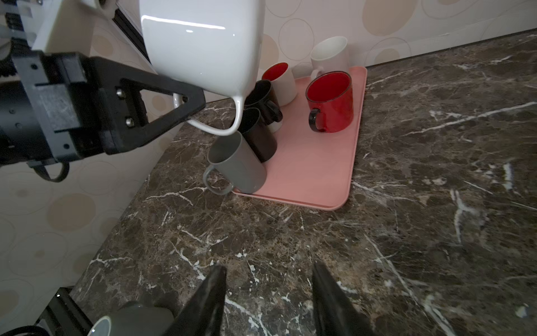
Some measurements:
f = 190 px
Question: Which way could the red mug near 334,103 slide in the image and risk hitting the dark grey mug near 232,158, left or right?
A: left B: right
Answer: A: left

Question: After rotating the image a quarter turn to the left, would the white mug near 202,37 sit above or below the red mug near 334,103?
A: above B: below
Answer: B: below

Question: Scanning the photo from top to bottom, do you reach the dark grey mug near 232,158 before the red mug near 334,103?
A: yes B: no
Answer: B: no

